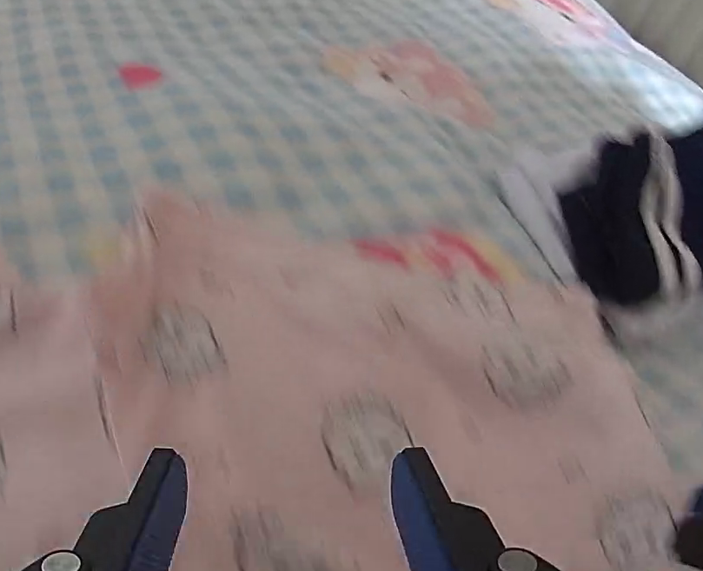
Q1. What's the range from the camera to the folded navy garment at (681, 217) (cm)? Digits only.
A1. 31.8

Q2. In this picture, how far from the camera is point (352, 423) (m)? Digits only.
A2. 0.219

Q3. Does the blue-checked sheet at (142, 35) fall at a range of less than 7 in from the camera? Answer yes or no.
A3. No

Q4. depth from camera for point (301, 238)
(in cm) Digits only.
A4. 28.7

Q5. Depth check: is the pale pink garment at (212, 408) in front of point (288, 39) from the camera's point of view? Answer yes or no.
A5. Yes

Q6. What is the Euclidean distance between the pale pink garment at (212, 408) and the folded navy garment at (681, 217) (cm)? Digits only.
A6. 32.2

